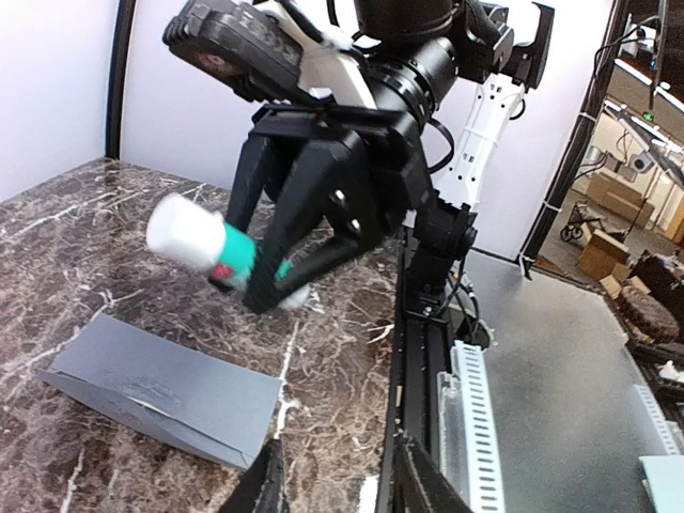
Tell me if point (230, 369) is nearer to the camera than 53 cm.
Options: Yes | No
Yes

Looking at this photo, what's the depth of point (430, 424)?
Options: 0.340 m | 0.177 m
0.340 m

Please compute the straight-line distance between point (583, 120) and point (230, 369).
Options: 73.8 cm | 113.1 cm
73.8 cm

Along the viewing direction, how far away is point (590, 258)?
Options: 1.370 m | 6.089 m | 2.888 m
2.888 m

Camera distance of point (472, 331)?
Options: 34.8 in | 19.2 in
19.2 in

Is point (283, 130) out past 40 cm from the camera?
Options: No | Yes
No

